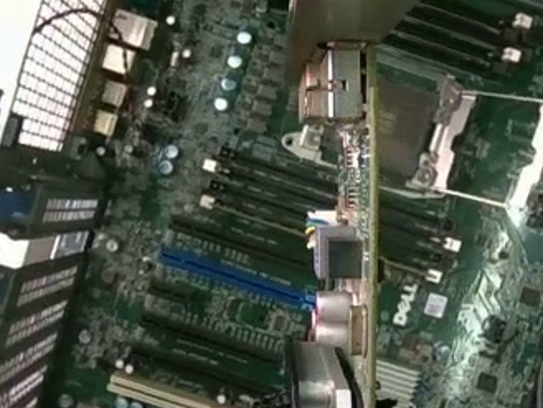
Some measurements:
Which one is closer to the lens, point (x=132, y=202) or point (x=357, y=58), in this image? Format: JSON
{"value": "point (x=357, y=58)"}
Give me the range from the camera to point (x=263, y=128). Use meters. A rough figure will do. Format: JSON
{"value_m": 0.39}
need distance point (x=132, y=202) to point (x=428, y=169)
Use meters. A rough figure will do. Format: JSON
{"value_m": 0.18}
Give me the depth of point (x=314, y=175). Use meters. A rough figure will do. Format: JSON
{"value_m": 0.39}
